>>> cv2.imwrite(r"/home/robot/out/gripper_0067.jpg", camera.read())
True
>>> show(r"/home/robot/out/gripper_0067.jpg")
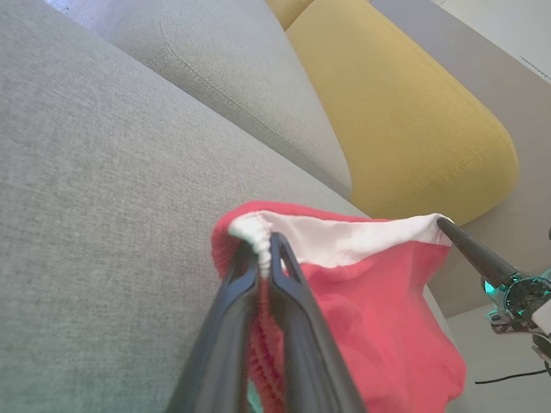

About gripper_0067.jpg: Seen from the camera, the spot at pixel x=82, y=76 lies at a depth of 169 millimetres.
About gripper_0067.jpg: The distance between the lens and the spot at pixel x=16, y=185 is 99 millimetres.
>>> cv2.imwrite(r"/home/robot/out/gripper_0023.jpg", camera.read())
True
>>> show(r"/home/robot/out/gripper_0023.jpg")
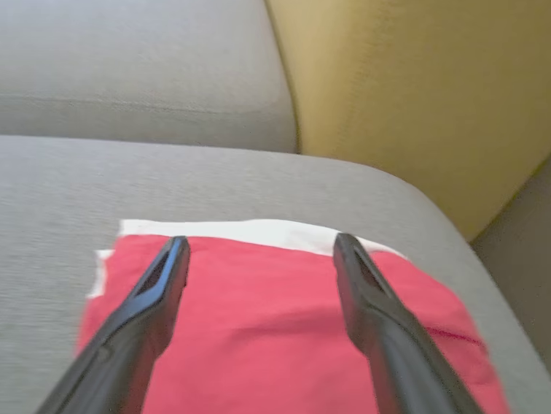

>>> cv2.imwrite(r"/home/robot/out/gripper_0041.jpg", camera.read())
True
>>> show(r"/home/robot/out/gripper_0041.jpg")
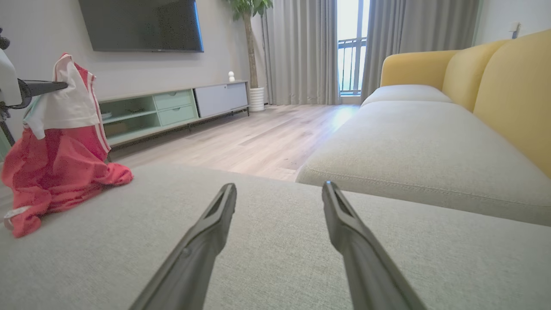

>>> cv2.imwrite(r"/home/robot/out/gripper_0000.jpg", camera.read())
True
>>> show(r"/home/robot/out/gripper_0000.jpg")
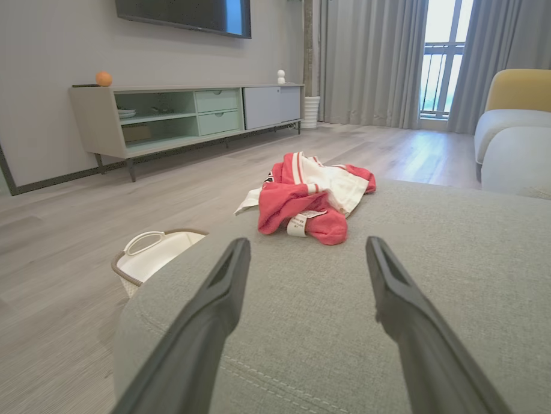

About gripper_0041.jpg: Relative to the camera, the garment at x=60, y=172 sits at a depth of 373 millimetres.
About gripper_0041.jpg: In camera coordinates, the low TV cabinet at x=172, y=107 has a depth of 2094 millimetres.
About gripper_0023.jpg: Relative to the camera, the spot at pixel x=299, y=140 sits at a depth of 504 millimetres.
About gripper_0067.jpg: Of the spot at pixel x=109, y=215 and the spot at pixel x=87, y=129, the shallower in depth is the spot at pixel x=109, y=215.
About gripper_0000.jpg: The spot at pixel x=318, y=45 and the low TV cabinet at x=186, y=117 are 2600 millimetres apart.
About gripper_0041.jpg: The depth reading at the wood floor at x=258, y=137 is 2061 millimetres.
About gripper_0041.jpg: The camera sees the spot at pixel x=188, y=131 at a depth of 2524 millimetres.
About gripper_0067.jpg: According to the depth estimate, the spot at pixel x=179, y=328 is 118 millimetres from the camera.
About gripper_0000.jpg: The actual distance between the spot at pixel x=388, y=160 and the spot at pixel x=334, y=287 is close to 2105 millimetres.
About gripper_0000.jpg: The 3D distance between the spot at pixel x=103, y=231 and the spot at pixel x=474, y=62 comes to 3726 millimetres.
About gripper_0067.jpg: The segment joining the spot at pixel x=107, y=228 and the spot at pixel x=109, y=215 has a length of 7 millimetres.
